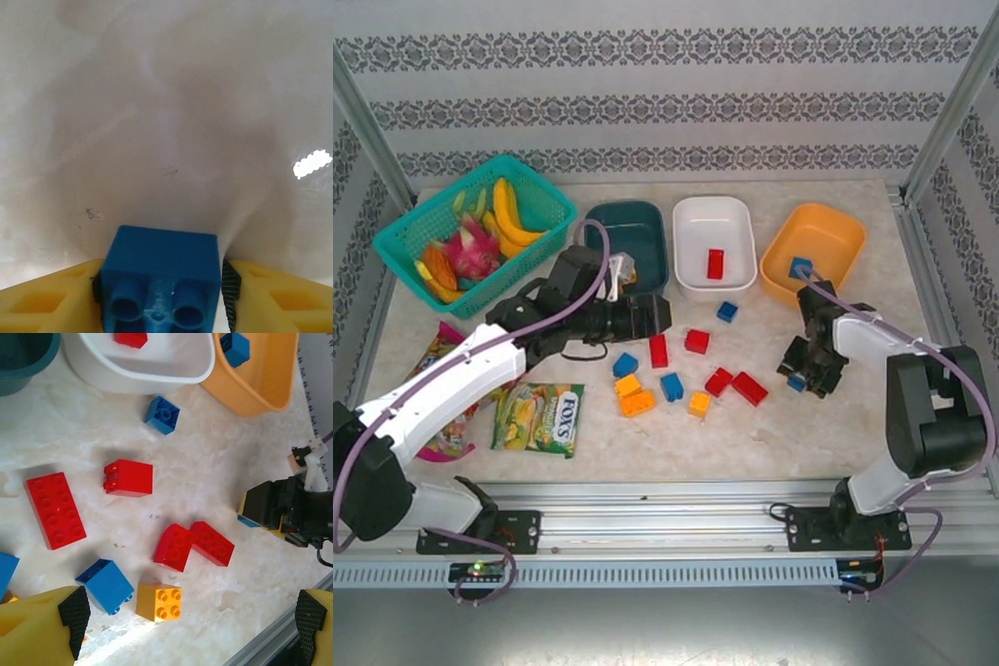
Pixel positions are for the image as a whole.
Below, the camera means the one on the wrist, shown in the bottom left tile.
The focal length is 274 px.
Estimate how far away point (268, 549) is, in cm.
44.7
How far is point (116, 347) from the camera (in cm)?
31.0
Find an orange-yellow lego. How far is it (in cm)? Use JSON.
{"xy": [158, 602], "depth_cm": 26.8}
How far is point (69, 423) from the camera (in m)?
0.271
